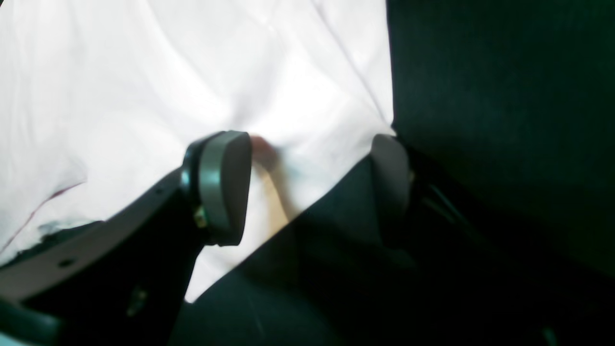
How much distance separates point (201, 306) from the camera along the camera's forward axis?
18.3 cm

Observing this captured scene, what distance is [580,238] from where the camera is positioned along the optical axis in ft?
0.303

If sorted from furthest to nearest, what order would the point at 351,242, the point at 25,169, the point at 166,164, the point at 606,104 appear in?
the point at 25,169 > the point at 166,164 > the point at 351,242 > the point at 606,104

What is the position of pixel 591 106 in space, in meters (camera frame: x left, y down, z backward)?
(-0.096, -0.023, -0.088)

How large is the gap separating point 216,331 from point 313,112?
160 millimetres

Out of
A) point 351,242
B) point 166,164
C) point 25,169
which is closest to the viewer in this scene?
point 351,242

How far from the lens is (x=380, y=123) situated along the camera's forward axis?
11.7 cm

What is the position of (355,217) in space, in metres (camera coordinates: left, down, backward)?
(-0.023, 0.021, -0.127)

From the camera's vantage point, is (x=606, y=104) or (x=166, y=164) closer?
(x=606, y=104)

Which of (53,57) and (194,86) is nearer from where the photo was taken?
(194,86)

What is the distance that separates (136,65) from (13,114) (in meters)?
0.218

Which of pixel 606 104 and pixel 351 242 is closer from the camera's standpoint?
pixel 606 104

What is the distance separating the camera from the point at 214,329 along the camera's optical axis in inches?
7.08

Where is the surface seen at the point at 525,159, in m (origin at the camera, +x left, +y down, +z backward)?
(-0.081, -0.005, -0.097)

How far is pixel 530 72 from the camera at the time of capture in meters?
0.094

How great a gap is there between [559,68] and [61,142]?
34.4 centimetres

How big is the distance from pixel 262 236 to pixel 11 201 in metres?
0.357

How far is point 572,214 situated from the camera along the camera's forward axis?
0.305 ft

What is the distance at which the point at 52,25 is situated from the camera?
8.73 inches

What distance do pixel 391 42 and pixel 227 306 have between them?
17.8 centimetres

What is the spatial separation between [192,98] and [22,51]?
239 millimetres

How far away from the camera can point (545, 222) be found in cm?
9.7

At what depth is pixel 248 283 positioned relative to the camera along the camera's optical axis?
16.1 centimetres
